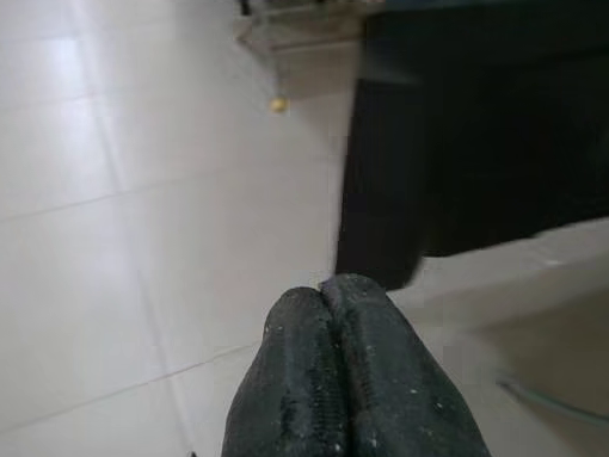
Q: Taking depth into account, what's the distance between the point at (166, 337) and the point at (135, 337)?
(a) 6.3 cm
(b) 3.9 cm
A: (a)
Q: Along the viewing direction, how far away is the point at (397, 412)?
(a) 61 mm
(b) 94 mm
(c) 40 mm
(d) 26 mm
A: (a)
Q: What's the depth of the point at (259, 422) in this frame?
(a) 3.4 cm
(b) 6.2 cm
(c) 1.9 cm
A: (b)
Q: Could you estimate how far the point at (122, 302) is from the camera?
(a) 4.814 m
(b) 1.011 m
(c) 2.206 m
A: (b)
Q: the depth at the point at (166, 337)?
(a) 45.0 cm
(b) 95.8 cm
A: (b)
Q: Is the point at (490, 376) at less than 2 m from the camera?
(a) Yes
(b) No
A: (a)
